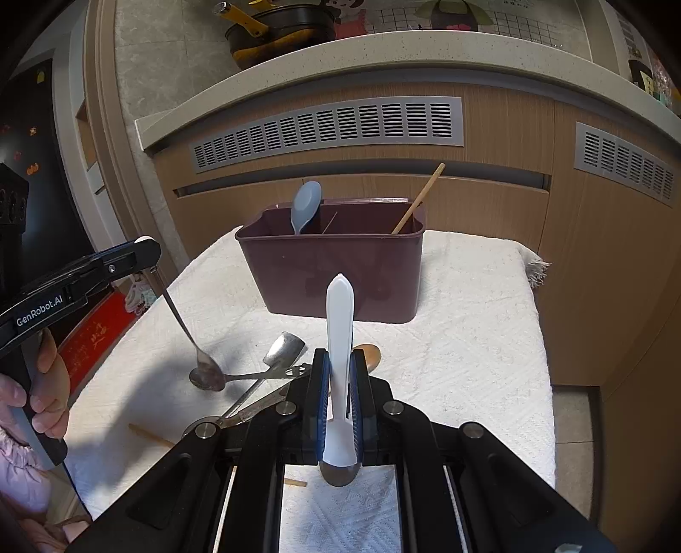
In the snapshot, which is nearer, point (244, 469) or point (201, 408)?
point (244, 469)

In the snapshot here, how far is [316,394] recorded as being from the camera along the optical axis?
89 millimetres

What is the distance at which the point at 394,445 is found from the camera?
2.77 inches

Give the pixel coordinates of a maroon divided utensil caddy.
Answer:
(332,272)

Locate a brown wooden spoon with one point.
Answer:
(370,353)

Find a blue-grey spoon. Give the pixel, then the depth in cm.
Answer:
[304, 206], 27.9 cm

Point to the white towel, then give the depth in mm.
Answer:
[468,340], 235 mm

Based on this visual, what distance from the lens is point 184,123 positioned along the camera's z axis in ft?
1.419

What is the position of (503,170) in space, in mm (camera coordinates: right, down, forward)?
(256, -185, 319)

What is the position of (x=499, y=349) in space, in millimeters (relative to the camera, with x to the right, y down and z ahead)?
(157, 60, 218)

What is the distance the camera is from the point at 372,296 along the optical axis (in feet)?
0.835

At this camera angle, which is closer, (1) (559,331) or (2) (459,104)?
(2) (459,104)

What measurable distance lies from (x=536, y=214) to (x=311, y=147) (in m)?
0.404

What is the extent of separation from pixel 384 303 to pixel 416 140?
0.881ft

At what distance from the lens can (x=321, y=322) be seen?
28.8cm

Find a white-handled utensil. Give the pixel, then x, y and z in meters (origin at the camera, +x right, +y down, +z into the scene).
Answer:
(339, 336), at (0.000, 0.022, 0.117)

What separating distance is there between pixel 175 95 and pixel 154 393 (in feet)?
2.866

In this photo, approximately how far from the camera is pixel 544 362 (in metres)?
0.193

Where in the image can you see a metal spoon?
[177, 315]

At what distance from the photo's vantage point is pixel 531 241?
35.7 cm

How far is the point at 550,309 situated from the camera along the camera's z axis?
409 mm

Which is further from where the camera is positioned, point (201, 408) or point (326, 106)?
point (326, 106)

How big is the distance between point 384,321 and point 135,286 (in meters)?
1.776
